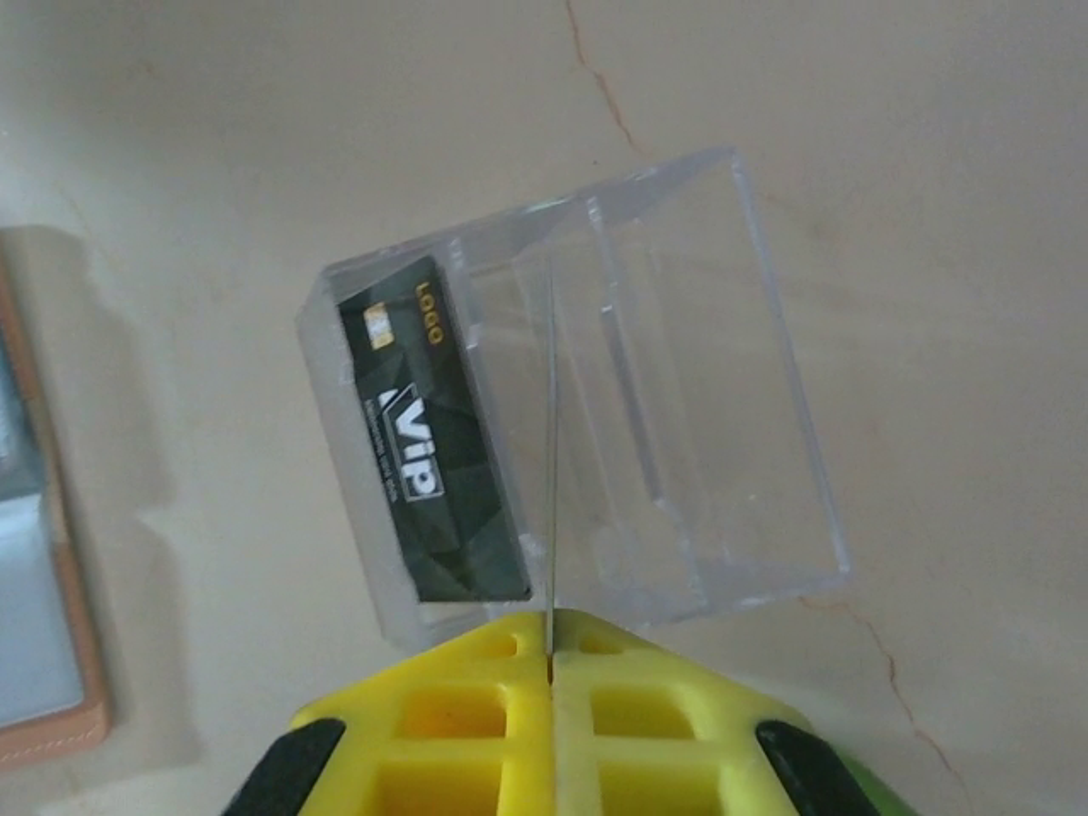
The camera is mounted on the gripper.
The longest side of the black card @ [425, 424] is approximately 8 cm.
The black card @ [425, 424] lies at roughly 17 cm from the camera.
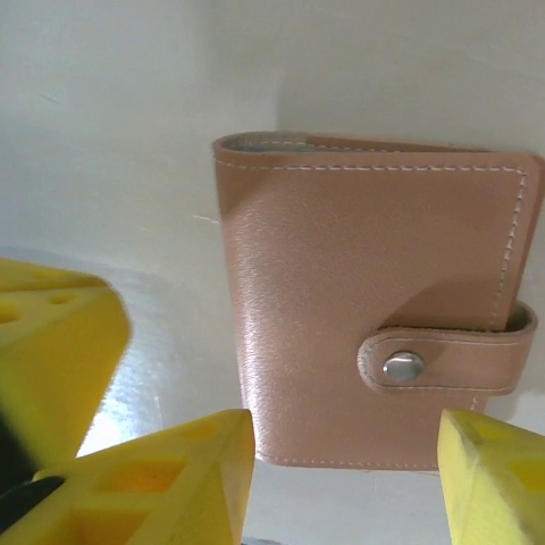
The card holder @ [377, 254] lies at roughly 10 cm from the camera.
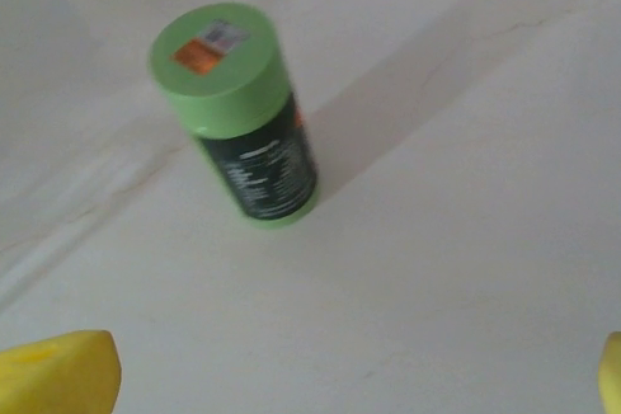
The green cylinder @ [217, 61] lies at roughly 18 cm from the camera.
